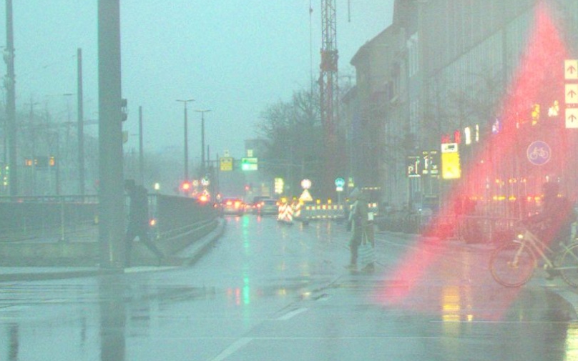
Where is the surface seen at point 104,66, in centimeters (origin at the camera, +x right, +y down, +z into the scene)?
(-298, -183, 4003)

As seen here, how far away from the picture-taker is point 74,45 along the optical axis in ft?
131

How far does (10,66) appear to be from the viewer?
131 feet

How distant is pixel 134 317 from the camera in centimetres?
3983

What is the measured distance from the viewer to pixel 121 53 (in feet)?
150

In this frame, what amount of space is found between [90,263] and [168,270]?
232cm

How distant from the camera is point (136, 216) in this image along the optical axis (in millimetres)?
45917

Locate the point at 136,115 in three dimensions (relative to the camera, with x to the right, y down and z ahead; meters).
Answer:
(-2.83, -1.21, 45.99)

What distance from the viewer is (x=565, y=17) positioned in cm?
5667

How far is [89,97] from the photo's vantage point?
3999 centimetres

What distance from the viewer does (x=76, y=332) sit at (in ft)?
131

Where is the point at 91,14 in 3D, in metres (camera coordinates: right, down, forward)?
(-3.20, -2.67, 39.89)

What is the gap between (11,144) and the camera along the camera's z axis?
3996 cm
